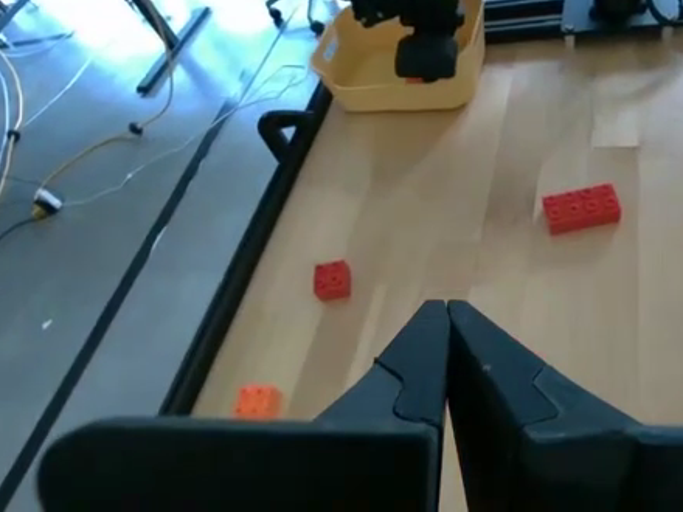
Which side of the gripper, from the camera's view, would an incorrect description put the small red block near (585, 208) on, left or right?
left
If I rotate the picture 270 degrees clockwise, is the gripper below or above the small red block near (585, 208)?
below
